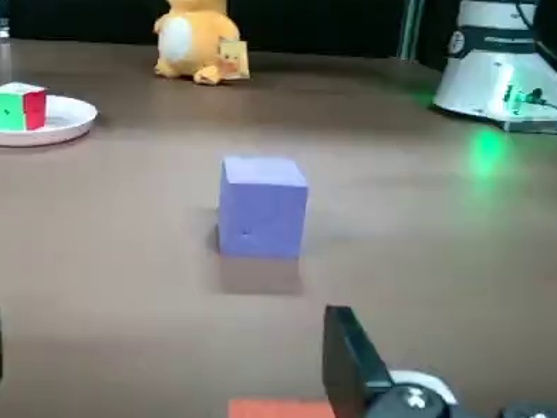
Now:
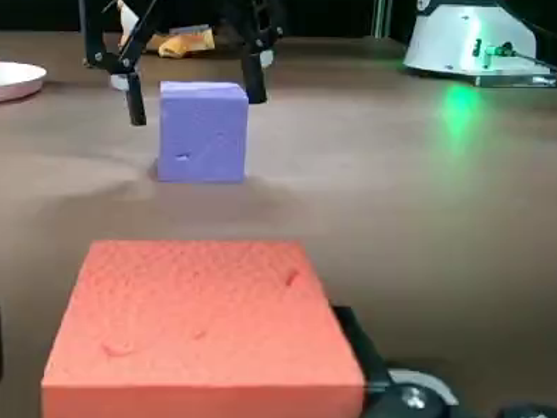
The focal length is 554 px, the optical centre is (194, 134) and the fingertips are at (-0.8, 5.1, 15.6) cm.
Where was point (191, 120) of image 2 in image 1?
[253, 202]
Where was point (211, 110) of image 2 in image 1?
[272, 194]
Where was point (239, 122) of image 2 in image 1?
[298, 207]
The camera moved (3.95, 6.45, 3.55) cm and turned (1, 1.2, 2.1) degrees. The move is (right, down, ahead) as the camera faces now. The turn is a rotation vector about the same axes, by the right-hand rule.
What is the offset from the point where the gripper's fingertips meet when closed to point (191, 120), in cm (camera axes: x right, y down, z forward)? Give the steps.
Same point in image 1: (253, 202)
Lens distortion: small
Without the rotation = (253, 202) rotated by (-1, -1.2, -2.1) degrees = (244, 210)
Parallax in y = 210 − 120 = 90 px
Pixels from centre = 210 − 134 = 76 px
Depth = (focal length × move down − pixels from centre × move ahead) / parallax = (554 × 6.45 − 76 × 3.55) / 90 = (3573.3 − 269.8) / 90 = 3303.5 / 90 = 36.7 cm
Right of the camera = (x − centre x) × depth / focal length = (191 − 194) × 36.7 / 554 = -0.2 cm
Down from the camera = (y − centre y) × depth / focal length = (120 − 134) × 36.7 / 554 = -0.9 cm
Offset = (right, down, depth) − fingertips = (-0.2, -0.9, 36.7) − (-0.8, 5.1, 15.6) = (0.6, -6.0, 21.1) cm
If I closed now, would that point be between the fingertips? no
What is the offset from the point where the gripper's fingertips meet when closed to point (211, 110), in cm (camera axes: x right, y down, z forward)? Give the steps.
Same point in image 1: (272, 194)
Lens distortion: small
Without the rotation = (272, 194) rotated by (-1, -1.2, -2.1) degrees = (263, 201)
Parallax in y = 201 − 110 = 91 px
Pixels from centre = 201 − 134 = 67 px
Depth = (focal length × move down − pixels from centre × move ahead) / parallax = (554 × 6.45 − 67 × 3.55) / 91 = (3573.3 − 237.85) / 91 = 3335.45 / 91 = 36.7 cm
Right of the camera = (x − centre x) × depth / focal length = (211 − 194) × 36.7 / 554 = 1.1 cm
Down from the camera = (y − centre y) × depth / focal length = (110 − 134) × 36.7 / 554 = -1.6 cm
Offset = (right, down, depth) − fingertips = (1.1, -1.6, 36.7) − (-0.8, 5.1, 15.6) = (1.9, -6.7, 21.1) cm
If I closed now, would that point be between the fingertips? no
